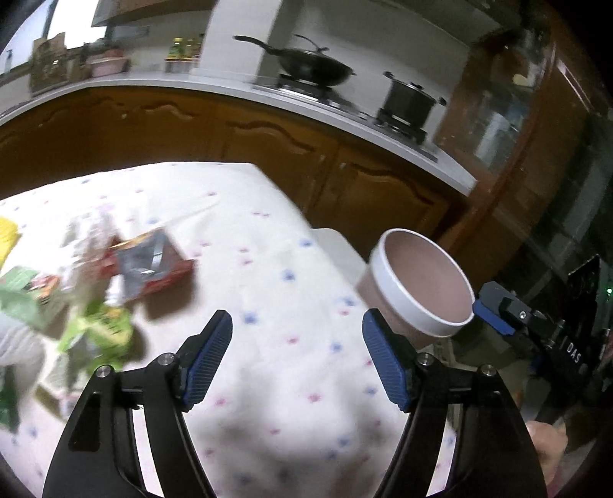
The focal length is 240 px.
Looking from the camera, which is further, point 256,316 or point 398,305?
point 398,305

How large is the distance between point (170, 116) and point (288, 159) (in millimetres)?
521

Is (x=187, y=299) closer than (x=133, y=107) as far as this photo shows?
Yes

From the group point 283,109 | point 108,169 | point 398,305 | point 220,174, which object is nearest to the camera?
point 398,305

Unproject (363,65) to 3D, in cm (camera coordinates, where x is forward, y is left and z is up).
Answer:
(88.2, -34.6, 94.5)

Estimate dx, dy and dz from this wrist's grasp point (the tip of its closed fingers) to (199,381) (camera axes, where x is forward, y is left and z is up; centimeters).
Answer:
(-5.7, 3.5, -1.4)

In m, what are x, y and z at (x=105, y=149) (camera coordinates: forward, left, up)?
(0.838, 0.979, 0.528)

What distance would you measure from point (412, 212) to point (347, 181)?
262 millimetres

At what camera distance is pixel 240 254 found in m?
0.27

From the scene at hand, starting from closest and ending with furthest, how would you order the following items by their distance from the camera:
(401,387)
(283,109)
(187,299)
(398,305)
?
(401,387) < (187,299) < (398,305) < (283,109)

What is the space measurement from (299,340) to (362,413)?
0.09 metres

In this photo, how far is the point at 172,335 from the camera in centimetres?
17.8

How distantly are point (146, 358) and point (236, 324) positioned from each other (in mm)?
90

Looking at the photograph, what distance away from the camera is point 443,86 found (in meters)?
0.82

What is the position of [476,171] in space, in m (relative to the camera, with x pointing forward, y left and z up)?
(0.664, -0.686, 0.305)

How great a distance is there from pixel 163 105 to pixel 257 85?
1.292ft

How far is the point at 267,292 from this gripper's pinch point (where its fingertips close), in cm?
11.7

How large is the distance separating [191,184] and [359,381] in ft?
1.15

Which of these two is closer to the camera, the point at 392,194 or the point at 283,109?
the point at 283,109

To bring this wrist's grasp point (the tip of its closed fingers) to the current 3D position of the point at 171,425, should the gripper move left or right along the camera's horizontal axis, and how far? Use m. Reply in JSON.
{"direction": "left", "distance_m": 0.034}

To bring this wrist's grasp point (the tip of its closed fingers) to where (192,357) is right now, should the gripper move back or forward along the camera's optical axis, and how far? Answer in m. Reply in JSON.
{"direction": "back", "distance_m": 0.054}

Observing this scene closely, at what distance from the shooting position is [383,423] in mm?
165

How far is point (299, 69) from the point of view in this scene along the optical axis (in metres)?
0.73

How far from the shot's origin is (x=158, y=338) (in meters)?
0.17

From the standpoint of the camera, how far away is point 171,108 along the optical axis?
71.0 centimetres

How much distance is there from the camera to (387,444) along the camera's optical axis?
0.15m

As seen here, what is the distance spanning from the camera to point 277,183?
82.2 cm
